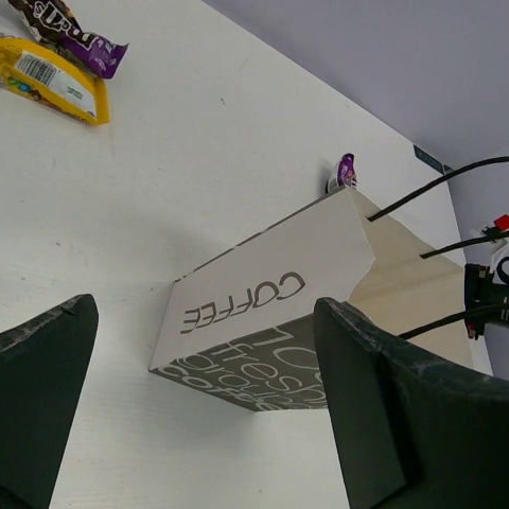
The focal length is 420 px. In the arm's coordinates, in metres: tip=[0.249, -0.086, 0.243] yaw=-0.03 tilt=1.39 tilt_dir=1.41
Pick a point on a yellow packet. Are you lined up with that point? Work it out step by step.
Yellow packet: pixel (29, 69)
Spot straight below the gripper: (36, 387)
Gap right in the image ≈ -0.068 m
Gap up in the image ≈ 0.262 m
Image right, in the arm's axes = (cos(yaw), sin(yaw)) = (cos(-0.03), sin(-0.03)) = (1.000, -0.030)
Image up, in the arm's axes = (-sin(yaw), cos(yaw)) = (0.030, 1.000)
Move = gap right · image right + gap up · image up = -0.068 · (1.000, -0.030) + 0.262 · (0.030, 1.000) = (-0.060, 0.264) m
Goal = tip + move = (0.249, -0.086) + (-0.060, 0.264) = (0.189, 0.178) m
Distance to move = √((-0.060)² + 0.264²) = 0.271 m
Lined up (within 0.02 m)? 0.271 ≥ 0.02, so no
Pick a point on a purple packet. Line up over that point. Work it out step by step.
Purple packet: pixel (50, 20)
Spot straight below the gripper: (36, 387)
Gap right in the image ≈ -0.062 m (measured parallel to the ground, though from here the point appears right of the landing spot)
Gap up in the image ≈ 0.342 m
Image right, in the arm's axes = (cos(yaw), sin(yaw)) = (cos(-0.03), sin(-0.03)) = (1.000, -0.030)
Image up, in the arm's axes = (-sin(yaw), cos(yaw)) = (0.030, 1.000)
Move = gap right · image right + gap up · image up = -0.062 · (1.000, -0.030) + 0.342 · (0.030, 1.000) = (-0.052, 0.344) m
Goal = tip + move = (0.249, -0.086) + (-0.052, 0.344) = (0.197, 0.258) m
Distance to move = √((-0.052)² + 0.344²) = 0.348 m
Already lined up (within 0.02 m)? 0.348 ≥ 0.02, so no
